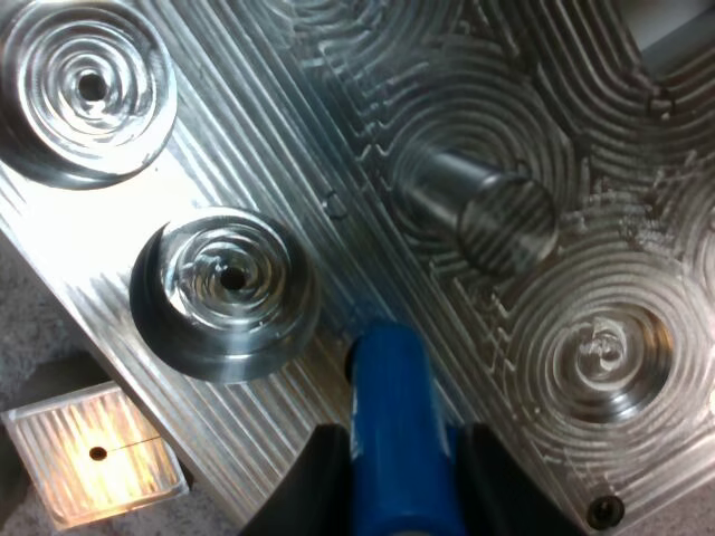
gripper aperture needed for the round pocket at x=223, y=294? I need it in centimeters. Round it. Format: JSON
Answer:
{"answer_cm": 4}
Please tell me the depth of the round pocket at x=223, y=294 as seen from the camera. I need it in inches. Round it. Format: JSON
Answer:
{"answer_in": 6}
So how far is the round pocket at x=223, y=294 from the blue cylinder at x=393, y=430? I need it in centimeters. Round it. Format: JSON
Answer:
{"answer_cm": 7}
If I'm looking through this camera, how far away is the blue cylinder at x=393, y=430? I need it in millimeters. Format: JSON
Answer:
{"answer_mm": 106}
